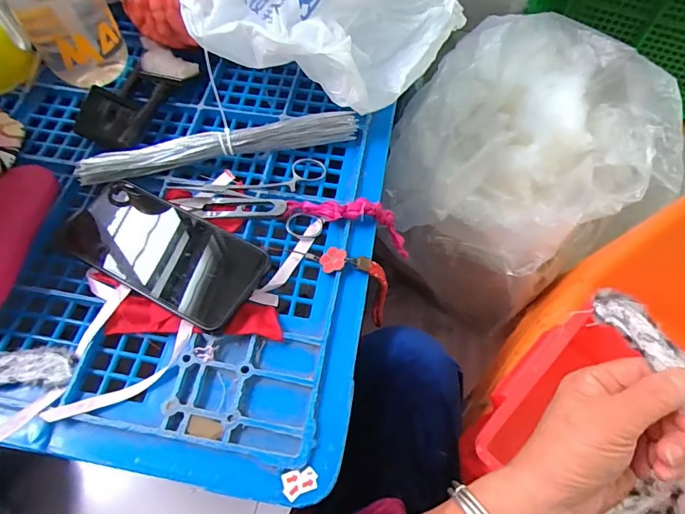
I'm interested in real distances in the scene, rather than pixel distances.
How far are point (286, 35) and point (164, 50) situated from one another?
0.168 meters

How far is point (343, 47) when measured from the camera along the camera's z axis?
0.376 m

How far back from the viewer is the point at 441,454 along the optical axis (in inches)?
14.55

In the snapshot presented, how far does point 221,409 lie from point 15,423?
0.132m

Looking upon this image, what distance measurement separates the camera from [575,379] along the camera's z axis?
0.315 meters

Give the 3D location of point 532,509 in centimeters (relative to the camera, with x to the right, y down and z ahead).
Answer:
(12.0, 15.9, 28.5)

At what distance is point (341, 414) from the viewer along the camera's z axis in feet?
1.057

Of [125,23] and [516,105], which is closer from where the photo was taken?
[125,23]

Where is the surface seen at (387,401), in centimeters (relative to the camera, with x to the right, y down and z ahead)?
(3.7, 11.8, 36.7)

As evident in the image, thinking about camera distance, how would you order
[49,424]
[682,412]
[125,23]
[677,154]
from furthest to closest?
[677,154], [125,23], [49,424], [682,412]

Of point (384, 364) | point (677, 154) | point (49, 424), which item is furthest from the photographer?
point (677, 154)

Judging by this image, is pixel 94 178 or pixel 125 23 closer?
pixel 94 178

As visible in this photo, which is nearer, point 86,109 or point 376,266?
point 376,266

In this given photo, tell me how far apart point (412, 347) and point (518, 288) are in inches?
12.55

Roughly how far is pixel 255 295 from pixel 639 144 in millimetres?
616

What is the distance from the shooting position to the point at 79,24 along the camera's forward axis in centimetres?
44.5

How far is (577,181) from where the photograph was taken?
25.06 inches

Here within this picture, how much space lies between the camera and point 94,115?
0.417 m

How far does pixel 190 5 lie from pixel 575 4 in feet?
3.081

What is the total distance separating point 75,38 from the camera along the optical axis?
42.1cm

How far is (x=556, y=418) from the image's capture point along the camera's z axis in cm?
30.0

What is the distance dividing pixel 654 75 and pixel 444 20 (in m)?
0.414

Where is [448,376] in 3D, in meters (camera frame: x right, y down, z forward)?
(0.091, 0.103, 0.388)
